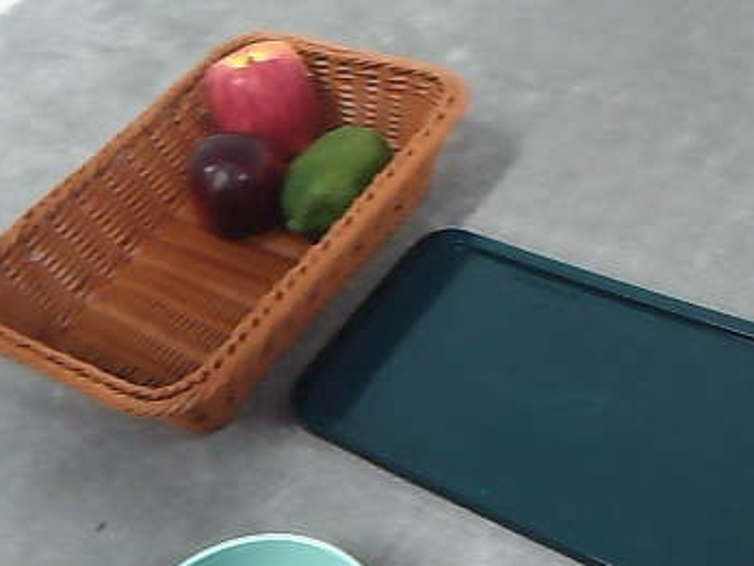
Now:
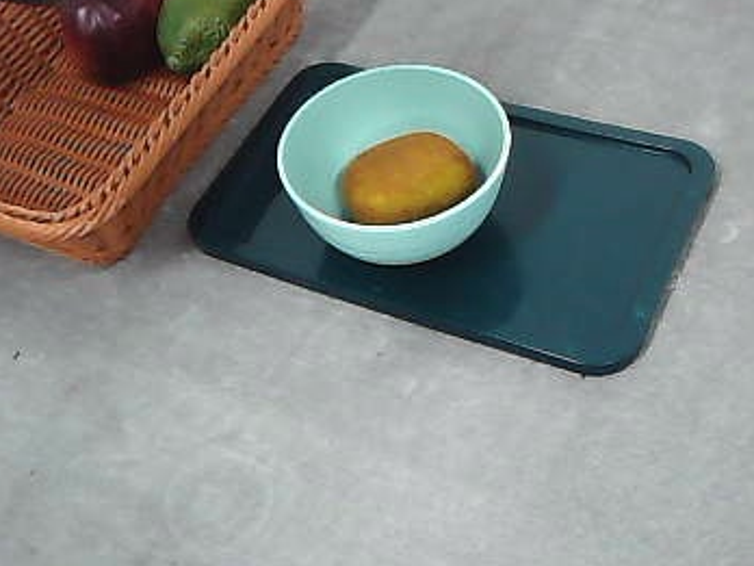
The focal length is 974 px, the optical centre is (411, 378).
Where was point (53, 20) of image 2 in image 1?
[181, 170]
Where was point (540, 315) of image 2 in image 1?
[665, 544]
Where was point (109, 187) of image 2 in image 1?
[212, 365]
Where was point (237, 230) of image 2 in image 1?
[342, 407]
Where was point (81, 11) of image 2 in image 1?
[208, 169]
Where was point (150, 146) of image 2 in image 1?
[259, 321]
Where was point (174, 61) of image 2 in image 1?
[295, 225]
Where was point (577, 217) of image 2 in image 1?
[713, 429]
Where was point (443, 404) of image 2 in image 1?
out of view
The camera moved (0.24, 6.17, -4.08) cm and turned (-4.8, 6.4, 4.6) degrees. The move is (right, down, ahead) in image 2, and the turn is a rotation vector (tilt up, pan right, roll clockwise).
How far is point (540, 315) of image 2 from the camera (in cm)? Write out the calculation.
Same point in image 1: (665, 544)
Lens distortion: small
Without the rotation = (665, 544) rotated by (4.8, -6.4, -4.6) degrees = (559, 442)
Shift in y = 442 - 315 = 127 px
Pixels from centre = 442 - 378 = 64 px
Depth = (focal length * move down - pixels from centre * move ahead) / shift = (974 * 6.17 - 64 * (-4.08)) / 127 = (6009.58 - (-261.12)) / 127 = 6270.7 / 127 = 49.4 cm
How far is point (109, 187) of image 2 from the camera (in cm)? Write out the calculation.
Same point in image 1: (212, 365)
Lens distortion: small
Without the rotation = (212, 365) rotated by (4.8, -6.4, -4.6) degrees = (91, 303)
Shift in y = 303 - 187 = 116 px
Pixels from centre = 303 - 378 = -75 px
Depth = (focal length * move down - pixels from centre * move ahead) / shift = (974 * 6.17 - (-75) * (-4.08)) / 116 = (6009.58 - 306) / 116 = 5703.58 / 116 = 49.2 cm
